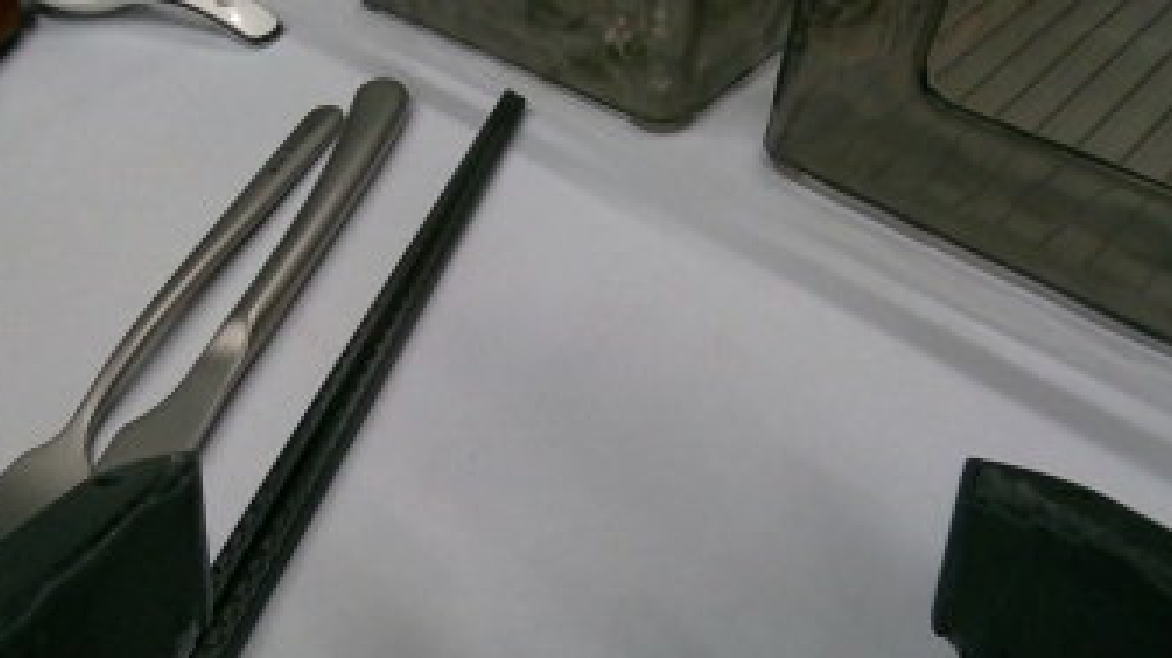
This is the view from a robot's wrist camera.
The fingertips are 4 centimeters off the tabletop.
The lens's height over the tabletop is 13 centimeters.
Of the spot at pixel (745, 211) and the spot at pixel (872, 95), the spot at pixel (872, 95) is higher.
